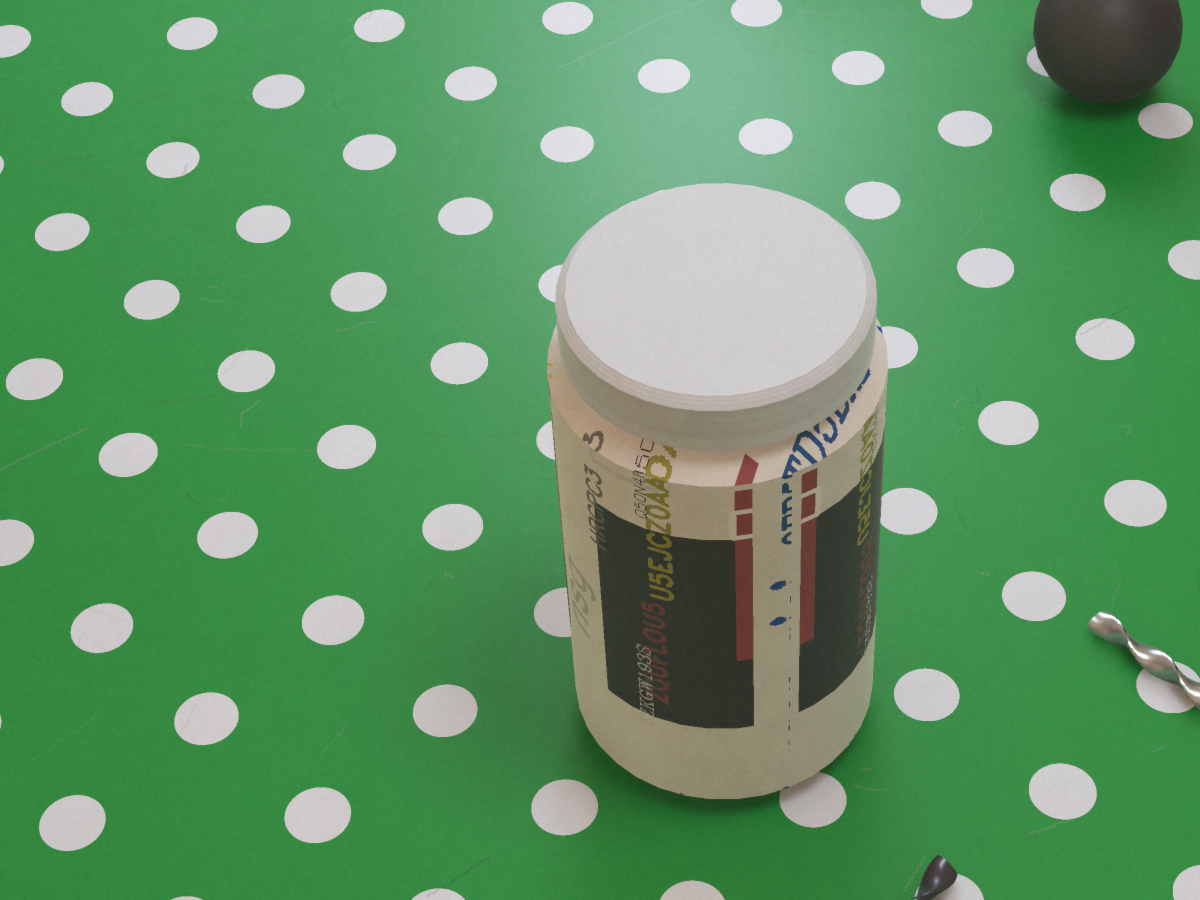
Is the jar at pixel (x=720, y=485) small enough across to fit a 4 cm opening? (yes/no) Answer: No
Estimate how far from the lens the jar at pixel (x=720, y=485) is. (in centimeters) Answer: 49.5 cm
